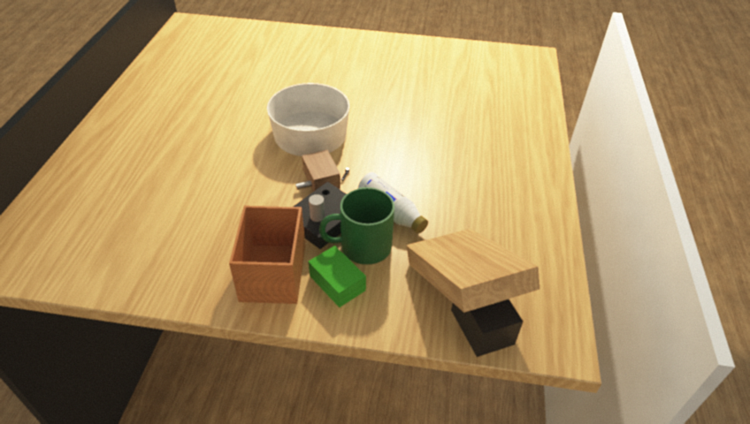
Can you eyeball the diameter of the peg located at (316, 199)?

around 2.5 cm

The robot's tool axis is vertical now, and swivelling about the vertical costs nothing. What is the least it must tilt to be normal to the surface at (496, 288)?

around 60 deg

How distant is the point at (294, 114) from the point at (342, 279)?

around 50.3 cm

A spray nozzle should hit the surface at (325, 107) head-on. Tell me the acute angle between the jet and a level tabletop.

around 6 deg

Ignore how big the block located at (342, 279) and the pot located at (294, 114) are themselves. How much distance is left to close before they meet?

around 27.6 cm

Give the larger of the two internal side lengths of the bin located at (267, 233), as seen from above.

around 11.4 cm

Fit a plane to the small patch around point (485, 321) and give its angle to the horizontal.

around 0 deg

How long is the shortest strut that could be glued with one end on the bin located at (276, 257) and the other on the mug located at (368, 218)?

around 2.8 cm

